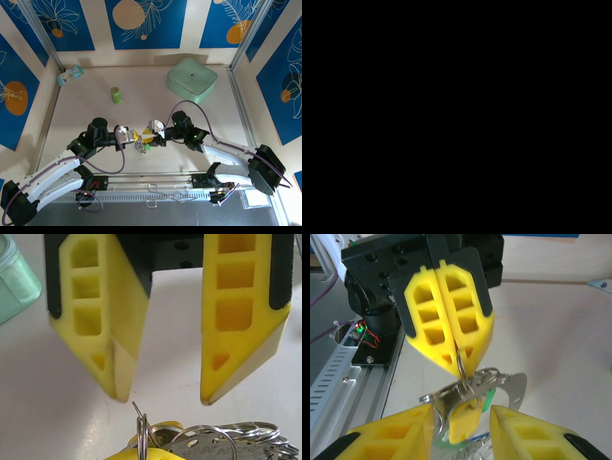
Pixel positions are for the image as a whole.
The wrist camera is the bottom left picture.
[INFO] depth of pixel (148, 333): 38.4 centimetres
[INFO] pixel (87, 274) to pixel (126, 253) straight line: 2.6 centimetres
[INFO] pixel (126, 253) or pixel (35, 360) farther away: Pixel (35, 360)
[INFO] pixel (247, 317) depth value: 9.8 centimetres
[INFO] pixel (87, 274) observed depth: 10.6 centimetres
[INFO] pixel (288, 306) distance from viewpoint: 9.0 centimetres
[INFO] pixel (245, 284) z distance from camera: 9.9 centimetres
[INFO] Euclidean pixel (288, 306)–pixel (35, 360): 37.2 centimetres
